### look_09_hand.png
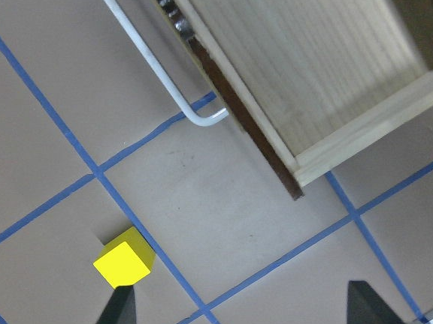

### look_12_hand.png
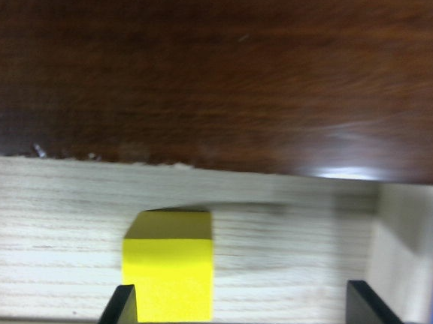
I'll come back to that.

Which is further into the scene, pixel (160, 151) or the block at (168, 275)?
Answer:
The block at (168, 275).
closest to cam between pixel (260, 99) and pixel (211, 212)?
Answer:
Pixel (260, 99).
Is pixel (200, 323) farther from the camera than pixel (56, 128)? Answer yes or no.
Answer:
Yes.
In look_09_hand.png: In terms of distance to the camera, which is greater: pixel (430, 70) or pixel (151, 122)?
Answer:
Pixel (151, 122).
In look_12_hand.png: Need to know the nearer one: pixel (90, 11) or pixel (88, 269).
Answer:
Pixel (90, 11).
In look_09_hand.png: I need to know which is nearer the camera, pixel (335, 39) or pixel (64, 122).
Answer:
Pixel (335, 39).
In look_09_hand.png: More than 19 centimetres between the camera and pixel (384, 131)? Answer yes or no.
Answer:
Yes.
